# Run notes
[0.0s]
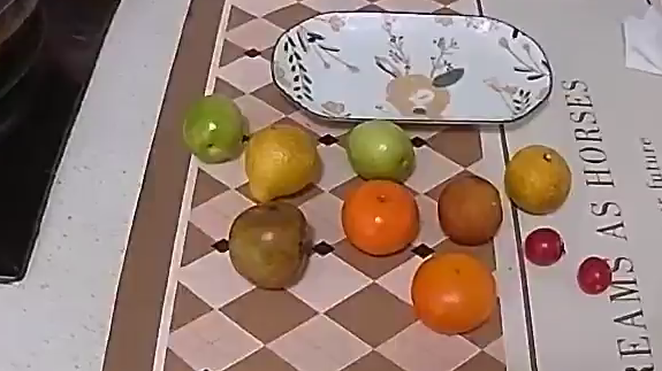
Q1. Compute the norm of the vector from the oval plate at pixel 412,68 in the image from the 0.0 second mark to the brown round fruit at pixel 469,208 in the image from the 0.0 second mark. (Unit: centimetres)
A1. Roughly 20.3 centimetres in a straight line.

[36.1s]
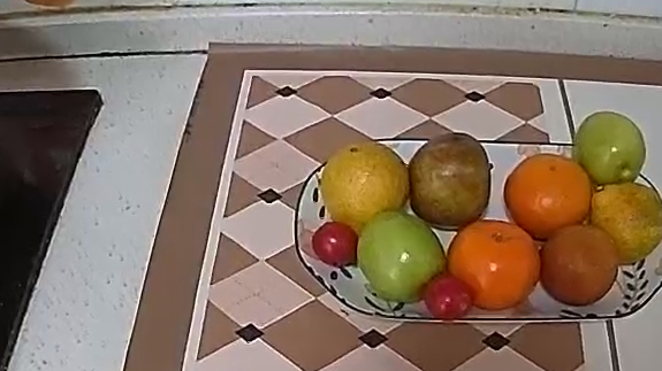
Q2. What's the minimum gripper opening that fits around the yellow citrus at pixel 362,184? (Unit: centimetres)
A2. 6.1 centimetres

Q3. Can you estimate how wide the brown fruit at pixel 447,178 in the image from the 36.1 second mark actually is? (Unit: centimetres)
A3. The brown fruit at pixel 447,178 in the image from the 36.1 second mark: about 5.6 centimetres.

